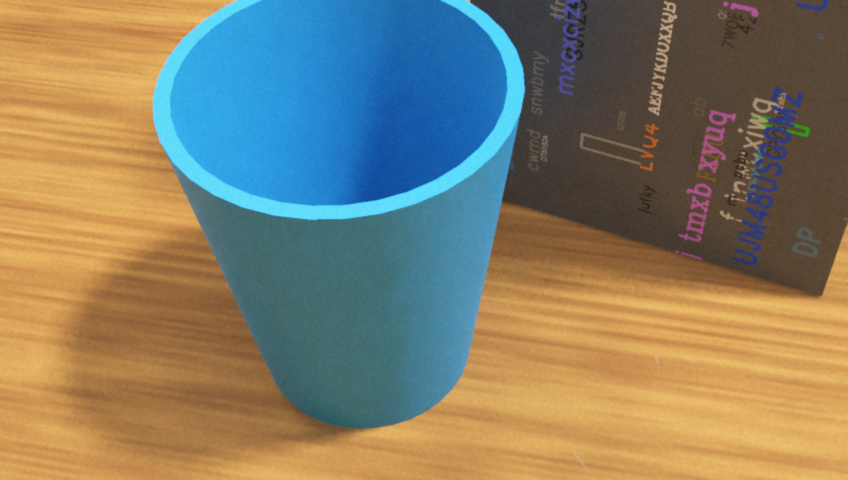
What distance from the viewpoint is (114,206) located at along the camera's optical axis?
296mm

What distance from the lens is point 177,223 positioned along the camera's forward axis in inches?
11.47

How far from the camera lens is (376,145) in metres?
0.252

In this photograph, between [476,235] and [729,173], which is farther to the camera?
[729,173]

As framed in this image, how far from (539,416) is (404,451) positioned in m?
0.030

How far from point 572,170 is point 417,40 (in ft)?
0.198

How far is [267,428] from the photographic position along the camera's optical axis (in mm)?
250

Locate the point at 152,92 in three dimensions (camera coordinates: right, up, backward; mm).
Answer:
(-76, 41, -325)

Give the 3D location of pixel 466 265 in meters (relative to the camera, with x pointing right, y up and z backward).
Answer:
(0.008, -0.005, -0.215)

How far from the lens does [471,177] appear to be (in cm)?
19.1

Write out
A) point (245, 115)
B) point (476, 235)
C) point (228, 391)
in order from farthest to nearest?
point (228, 391) → point (245, 115) → point (476, 235)

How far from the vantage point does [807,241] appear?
258 millimetres

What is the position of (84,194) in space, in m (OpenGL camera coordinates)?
(-0.088, 0.012, -0.299)

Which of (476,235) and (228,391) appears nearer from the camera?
(476,235)

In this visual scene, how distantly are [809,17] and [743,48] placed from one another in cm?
1.5

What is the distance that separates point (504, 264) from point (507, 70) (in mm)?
80

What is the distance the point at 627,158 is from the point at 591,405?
0.186ft

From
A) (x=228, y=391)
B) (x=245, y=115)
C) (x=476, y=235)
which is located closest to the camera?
(x=476, y=235)

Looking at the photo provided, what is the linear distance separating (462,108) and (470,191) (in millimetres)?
42

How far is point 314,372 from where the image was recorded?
231mm

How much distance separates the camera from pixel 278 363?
0.238m

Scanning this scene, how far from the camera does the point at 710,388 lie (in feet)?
0.830
